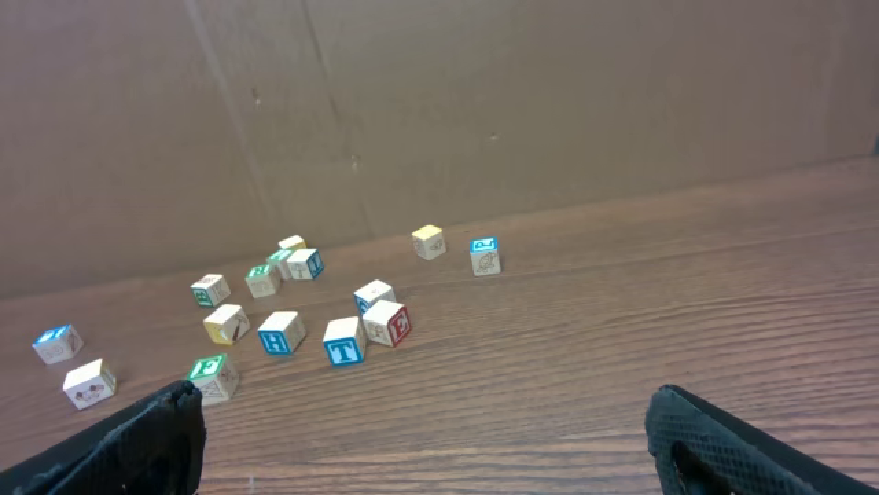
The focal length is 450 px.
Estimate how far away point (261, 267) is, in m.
0.566
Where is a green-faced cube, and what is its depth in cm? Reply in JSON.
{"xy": [212, 376], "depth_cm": 38.4}
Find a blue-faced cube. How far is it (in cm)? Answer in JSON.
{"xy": [59, 343], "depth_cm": 51.5}
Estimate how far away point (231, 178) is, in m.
0.637
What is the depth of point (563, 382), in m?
0.333
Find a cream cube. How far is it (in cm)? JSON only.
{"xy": [89, 382], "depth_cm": 42.3}
